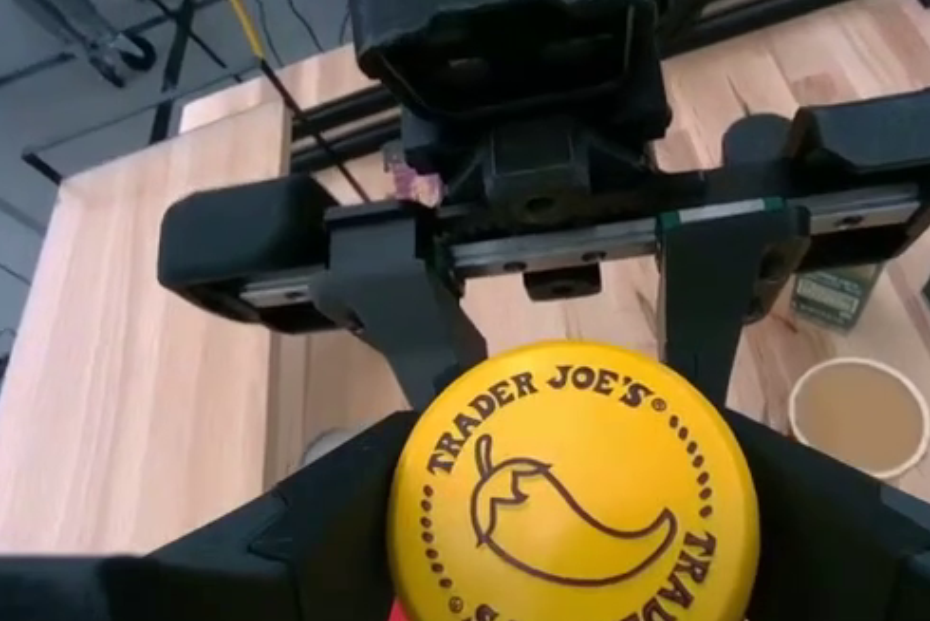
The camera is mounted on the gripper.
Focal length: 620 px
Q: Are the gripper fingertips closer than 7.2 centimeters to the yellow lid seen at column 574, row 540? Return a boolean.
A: true
